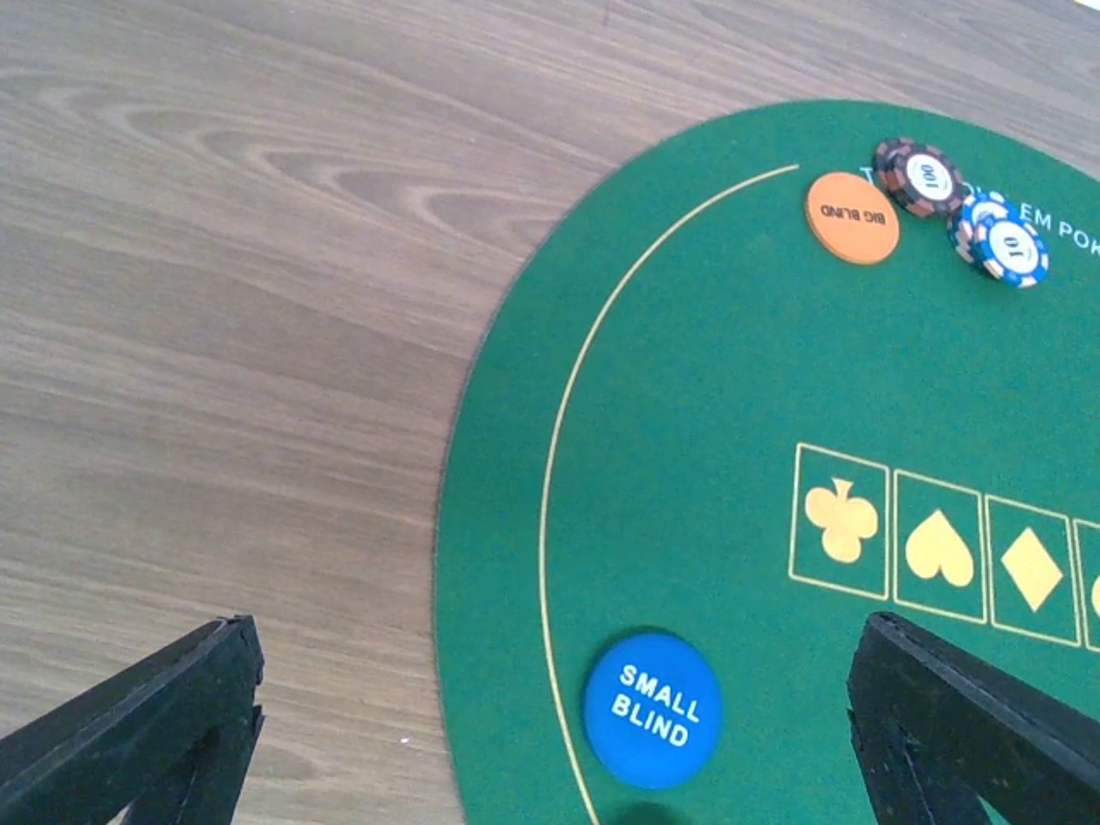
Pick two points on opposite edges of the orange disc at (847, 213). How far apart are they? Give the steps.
Real span ≈ 5.0 cm
Edge pixels: (815, 181), (889, 255)
Span in the image = √((889 − 815)² + (255 − 181)²) = 105 px
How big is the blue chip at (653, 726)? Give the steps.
Real span ≈ 4.9 cm
Edge pixels: (653, 633), (653, 789)
Span in the image = 789 − 633 = 156 px
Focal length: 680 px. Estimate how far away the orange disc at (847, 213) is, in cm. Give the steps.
Distance = focal length × real span / span in the image = 680 × 5.0 / 105 = 32.4 cm
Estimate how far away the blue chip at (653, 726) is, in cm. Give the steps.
Distance = focal length × real span / span in the image = 680 × 4.9 / 156 = 21.4 cm
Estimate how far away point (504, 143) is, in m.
0.292
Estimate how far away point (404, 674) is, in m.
0.215
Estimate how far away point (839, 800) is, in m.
0.232
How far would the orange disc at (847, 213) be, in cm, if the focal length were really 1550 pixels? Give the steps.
Distance = focal length × real span / span in the image = 1550 × 5.0 / 105 = 73.8 cm
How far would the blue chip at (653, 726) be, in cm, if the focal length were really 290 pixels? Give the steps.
Distance = focal length × real span / span in the image = 290 × 4.9 / 156 = 9.1 cm
